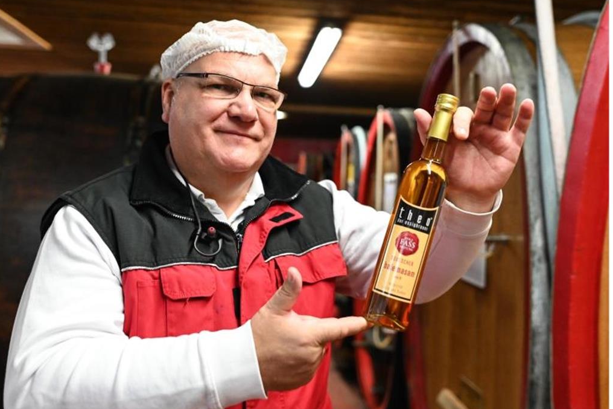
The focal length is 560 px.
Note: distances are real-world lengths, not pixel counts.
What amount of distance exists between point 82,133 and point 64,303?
493mm

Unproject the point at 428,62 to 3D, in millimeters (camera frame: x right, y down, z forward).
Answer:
(360, -420, 1663)

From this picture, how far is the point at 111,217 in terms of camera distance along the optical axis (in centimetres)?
79

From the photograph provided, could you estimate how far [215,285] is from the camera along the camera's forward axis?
2.59ft

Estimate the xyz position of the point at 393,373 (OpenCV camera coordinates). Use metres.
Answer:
(0.39, 0.76, 2.54)

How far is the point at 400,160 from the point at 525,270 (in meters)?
0.92

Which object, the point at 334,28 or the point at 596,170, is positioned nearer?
the point at 334,28

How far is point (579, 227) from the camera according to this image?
3.72ft

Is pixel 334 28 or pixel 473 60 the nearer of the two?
pixel 334 28

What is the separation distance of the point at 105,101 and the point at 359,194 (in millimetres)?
1929

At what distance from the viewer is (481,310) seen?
171 centimetres

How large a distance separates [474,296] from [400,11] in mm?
900

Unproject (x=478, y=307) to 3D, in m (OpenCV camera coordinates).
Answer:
(0.53, 0.32, 1.73)

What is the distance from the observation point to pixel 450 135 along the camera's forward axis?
79 cm

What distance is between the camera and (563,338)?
3.88ft

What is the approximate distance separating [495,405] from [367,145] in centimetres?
154

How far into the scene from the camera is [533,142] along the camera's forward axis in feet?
4.46

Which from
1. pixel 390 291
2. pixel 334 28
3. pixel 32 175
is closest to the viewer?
pixel 390 291

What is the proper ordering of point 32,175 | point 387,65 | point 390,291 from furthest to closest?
point 387,65, point 32,175, point 390,291

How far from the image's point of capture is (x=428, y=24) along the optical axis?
61.3 inches

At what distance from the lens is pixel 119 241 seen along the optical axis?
0.78 m

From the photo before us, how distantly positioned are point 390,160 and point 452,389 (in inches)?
43.9

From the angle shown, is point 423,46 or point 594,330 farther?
point 423,46
